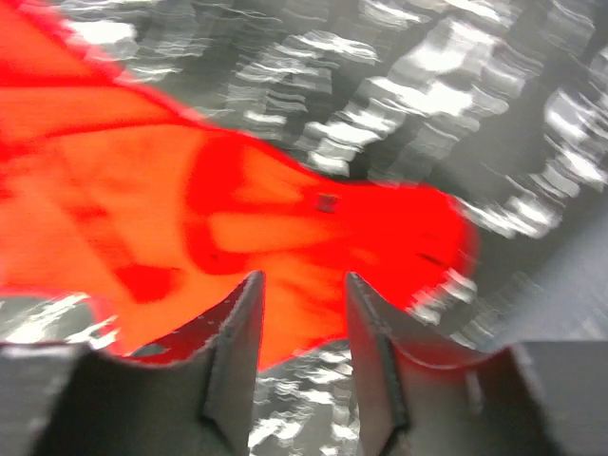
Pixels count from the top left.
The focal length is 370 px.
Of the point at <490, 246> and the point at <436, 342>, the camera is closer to the point at <436, 342>.
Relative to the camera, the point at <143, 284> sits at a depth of 27.7 centimeters.
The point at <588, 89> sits 26.0 centimeters from the camera.
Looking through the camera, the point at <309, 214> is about 25.3 centimeters away.
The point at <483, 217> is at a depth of 27.3 centimeters.
